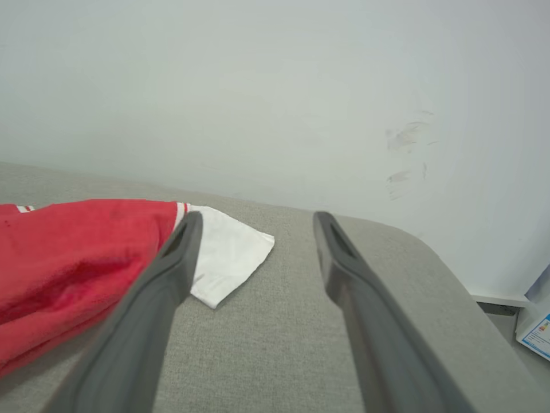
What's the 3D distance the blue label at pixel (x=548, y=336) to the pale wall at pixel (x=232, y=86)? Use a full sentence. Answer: The pale wall at pixel (x=232, y=86) lies at a distance from the blue label at pixel (x=548, y=336) of about 98.0cm.
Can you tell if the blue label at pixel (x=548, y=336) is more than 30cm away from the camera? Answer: Yes
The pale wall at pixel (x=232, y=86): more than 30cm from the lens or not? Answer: Yes
